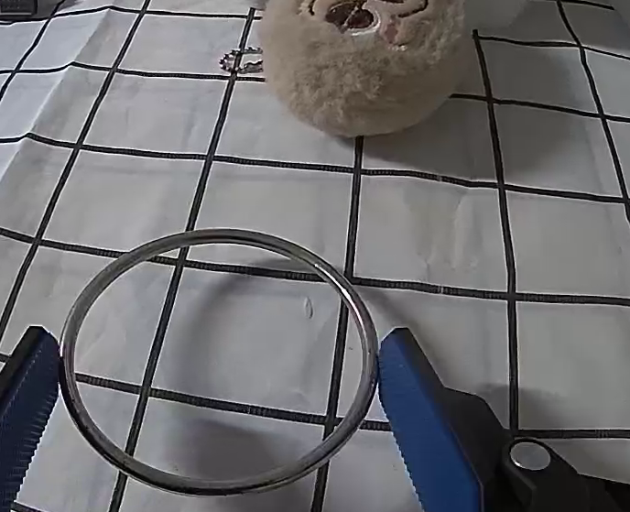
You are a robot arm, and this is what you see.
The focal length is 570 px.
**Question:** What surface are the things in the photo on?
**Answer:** They are on a white cloth with a grid of dark lines.

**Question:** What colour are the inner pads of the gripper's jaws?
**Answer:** Blue

**Question:** Depth estimate for the point at (x=267, y=163), please.
**Answer:** I'd estimate 17.8 cm.

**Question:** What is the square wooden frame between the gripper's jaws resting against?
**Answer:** It is not a square wooden frame but a round, shiny metal ring, and it touches the jaws on both sides.

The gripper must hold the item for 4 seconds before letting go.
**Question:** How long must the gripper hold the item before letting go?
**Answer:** It must hold the item for 4 seconds.

**Question:** How far is the point at (x=443, y=183) from me, looking through this camera?
**Answer:** 17.4 cm from the camera.

**Question:** Tell me how far into the scene the beige plush ball seen at (x=366, y=50) sits, measured from the camera.
**Answer:** It's roughly 14.8 cm from the lens.

